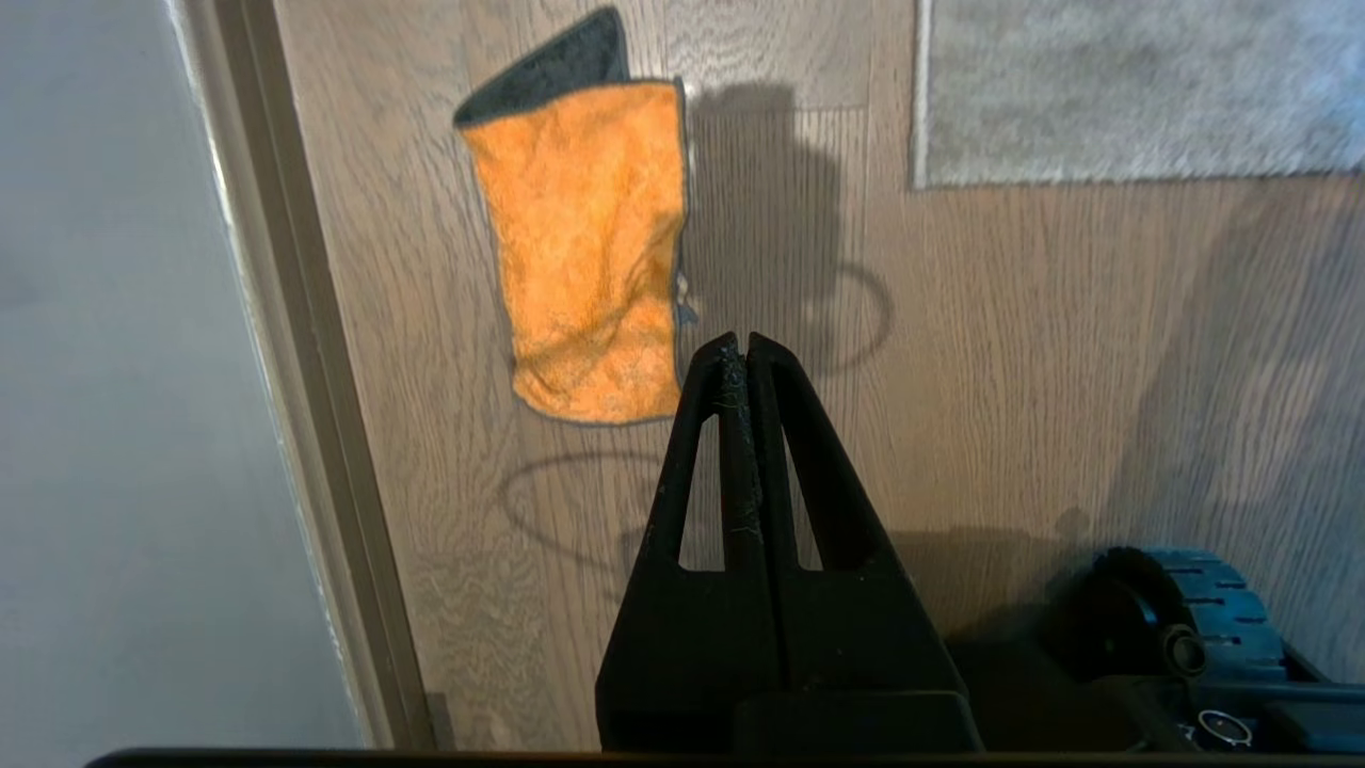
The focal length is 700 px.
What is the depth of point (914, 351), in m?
0.498
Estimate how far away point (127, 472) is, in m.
0.337
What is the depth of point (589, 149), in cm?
44.4
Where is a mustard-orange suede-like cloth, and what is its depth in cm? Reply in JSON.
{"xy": [580, 166], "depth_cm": 44.6}
